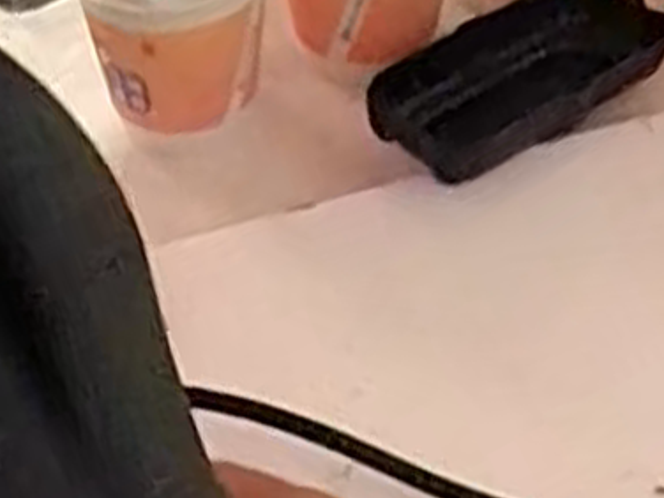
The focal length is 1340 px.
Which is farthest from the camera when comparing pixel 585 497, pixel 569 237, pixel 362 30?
pixel 362 30

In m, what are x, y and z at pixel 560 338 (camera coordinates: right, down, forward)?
(0.068, 0.026, 0.404)

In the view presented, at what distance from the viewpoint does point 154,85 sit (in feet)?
1.464

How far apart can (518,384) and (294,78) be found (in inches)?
6.36

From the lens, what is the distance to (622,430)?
382mm

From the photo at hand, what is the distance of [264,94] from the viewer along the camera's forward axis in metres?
0.488

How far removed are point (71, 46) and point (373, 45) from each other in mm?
120

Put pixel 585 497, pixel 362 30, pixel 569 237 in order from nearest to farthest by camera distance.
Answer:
pixel 585 497 → pixel 569 237 → pixel 362 30

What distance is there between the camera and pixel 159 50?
17.09 inches

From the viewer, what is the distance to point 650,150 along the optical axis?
0.457 meters

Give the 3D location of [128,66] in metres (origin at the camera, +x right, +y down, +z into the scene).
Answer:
(-0.067, -0.061, 0.439)

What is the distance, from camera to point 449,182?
446 millimetres

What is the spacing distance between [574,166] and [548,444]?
112 mm

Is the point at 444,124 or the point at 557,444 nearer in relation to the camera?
the point at 557,444

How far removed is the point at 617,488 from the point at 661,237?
0.325 feet

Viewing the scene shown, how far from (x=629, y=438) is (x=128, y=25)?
20.0cm

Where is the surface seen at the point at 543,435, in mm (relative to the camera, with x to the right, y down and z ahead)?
(59, 52, 379)

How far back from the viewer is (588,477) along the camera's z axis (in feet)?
1.213

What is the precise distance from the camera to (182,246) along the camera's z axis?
0.427 metres

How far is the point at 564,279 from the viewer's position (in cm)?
41.9

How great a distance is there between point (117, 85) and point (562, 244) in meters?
0.156

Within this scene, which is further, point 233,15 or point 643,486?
point 233,15

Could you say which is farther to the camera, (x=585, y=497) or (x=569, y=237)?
(x=569, y=237)
